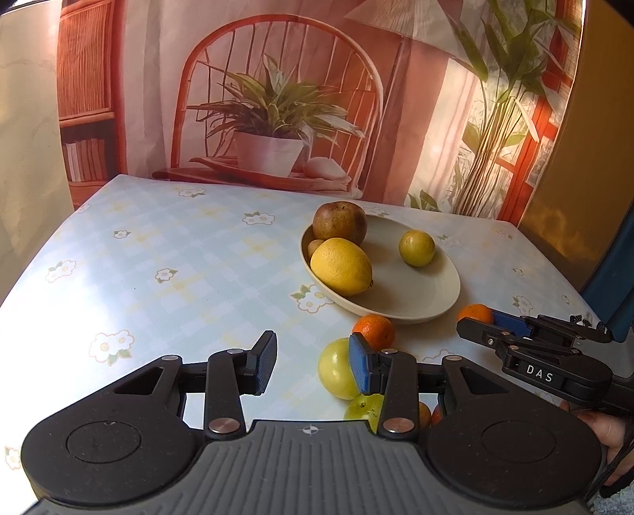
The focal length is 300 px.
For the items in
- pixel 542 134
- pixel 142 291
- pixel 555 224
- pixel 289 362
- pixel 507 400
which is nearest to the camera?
pixel 507 400

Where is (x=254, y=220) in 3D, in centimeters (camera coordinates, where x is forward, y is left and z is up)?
(40.8, 7.8, 6.7)

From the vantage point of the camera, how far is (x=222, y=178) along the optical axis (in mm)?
597

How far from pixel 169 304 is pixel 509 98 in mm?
764

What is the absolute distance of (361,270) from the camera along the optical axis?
0.28 metres

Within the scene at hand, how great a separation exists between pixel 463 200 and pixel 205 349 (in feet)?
2.24

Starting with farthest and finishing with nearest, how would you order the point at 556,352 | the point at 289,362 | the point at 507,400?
the point at 289,362 > the point at 556,352 > the point at 507,400

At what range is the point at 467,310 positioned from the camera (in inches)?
9.62

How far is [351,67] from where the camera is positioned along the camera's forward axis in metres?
0.46

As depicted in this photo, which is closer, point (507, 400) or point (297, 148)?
point (507, 400)

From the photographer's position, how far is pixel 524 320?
0.22m

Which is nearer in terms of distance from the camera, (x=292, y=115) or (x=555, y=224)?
(x=292, y=115)

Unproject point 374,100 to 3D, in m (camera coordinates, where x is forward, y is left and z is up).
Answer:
(0.506, -0.124, 0.326)

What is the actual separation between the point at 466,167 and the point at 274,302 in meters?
0.58

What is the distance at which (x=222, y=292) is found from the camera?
29.2 cm

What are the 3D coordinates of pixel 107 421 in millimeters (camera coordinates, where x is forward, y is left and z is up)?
(52, 49, -37)

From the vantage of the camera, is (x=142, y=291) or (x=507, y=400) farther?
(x=142, y=291)

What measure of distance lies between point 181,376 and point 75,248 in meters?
0.34

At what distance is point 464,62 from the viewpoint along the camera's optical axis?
444mm

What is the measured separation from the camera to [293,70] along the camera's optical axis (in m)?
0.46

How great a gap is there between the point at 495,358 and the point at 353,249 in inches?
7.84

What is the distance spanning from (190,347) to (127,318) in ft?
0.24

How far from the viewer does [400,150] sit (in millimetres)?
585
